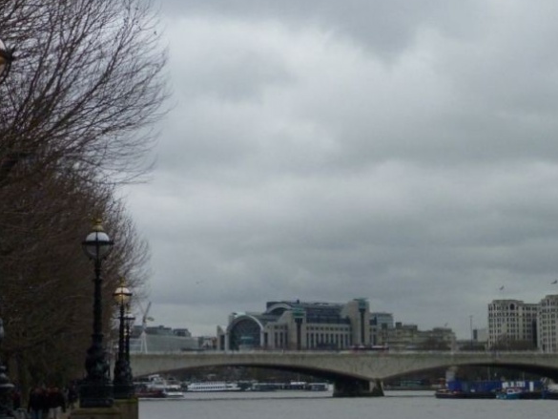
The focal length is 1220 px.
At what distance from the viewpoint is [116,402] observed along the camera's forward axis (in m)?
37.8

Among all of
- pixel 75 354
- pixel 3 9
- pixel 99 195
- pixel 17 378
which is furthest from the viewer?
pixel 75 354

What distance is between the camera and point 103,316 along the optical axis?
51.1m

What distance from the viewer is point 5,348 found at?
3344cm

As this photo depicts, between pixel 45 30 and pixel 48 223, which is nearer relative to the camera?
pixel 45 30

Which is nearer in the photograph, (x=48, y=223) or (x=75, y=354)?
(x=48, y=223)

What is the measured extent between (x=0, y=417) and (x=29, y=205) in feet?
39.3

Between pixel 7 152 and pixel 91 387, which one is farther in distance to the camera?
pixel 91 387

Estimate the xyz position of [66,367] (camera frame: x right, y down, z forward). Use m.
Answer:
(-11.53, 8.59, 66.51)

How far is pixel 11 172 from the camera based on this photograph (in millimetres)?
20119

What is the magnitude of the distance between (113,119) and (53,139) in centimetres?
176

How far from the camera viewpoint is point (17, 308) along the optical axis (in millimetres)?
31331

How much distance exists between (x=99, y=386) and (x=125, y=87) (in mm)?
8676

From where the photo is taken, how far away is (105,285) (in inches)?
1835

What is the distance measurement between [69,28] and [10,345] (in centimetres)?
1545

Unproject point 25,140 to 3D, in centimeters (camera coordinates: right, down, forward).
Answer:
(-397, -108, 1922)

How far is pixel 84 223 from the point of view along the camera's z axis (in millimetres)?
34686

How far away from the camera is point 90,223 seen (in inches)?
1382

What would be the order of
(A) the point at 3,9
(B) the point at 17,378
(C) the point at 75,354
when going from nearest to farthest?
(A) the point at 3,9 < (B) the point at 17,378 < (C) the point at 75,354

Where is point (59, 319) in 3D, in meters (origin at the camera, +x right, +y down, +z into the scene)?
(-6.93, 3.47, 38.77)

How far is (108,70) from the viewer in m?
20.8

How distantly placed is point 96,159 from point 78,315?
23699 mm

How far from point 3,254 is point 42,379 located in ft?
143
